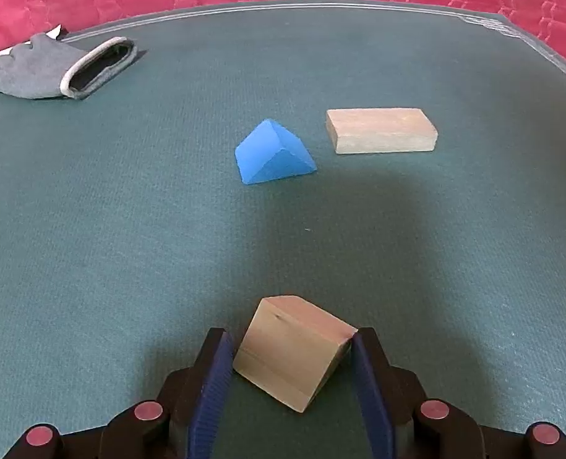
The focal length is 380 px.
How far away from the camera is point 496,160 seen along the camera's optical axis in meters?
0.211

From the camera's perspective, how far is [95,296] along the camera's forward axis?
0.148m

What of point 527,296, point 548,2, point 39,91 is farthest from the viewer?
point 548,2

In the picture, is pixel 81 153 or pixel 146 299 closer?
pixel 146 299

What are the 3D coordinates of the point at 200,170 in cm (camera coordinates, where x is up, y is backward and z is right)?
(3.2, -20.0, -4.5)

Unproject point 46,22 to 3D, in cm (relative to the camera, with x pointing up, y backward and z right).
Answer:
(27.5, -37.8, -31.5)

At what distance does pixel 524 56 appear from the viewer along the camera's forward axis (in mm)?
350

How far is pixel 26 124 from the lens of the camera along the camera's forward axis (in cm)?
24.6

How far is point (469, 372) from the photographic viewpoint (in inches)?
4.91

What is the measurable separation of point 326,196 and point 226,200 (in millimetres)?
50

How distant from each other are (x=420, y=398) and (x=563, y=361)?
0.096 metres

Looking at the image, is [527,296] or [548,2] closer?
[527,296]

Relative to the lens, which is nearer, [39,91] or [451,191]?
[451,191]

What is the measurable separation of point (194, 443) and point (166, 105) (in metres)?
0.232

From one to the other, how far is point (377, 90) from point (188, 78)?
14.5 centimetres

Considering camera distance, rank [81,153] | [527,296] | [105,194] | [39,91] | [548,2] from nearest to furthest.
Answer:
[527,296]
[105,194]
[81,153]
[39,91]
[548,2]

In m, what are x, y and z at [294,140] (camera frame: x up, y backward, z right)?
(0.049, -0.204, 0.006)

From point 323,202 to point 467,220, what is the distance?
2.94 inches

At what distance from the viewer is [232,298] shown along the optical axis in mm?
149

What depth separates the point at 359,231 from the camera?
0.562 ft

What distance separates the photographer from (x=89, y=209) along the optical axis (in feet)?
0.598

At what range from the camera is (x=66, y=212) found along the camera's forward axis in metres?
0.181

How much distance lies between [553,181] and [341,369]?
18.8 centimetres
